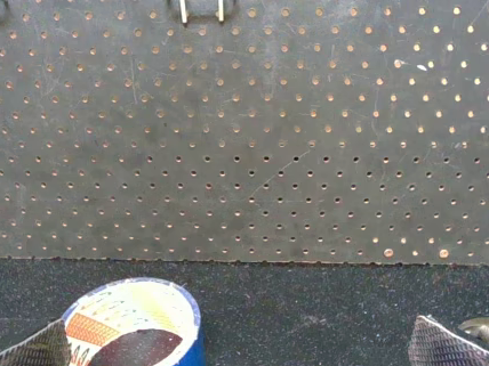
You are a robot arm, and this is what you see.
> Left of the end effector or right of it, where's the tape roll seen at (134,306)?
left
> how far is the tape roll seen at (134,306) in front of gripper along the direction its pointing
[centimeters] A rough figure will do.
about 14 centimeters
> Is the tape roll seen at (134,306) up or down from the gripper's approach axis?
down
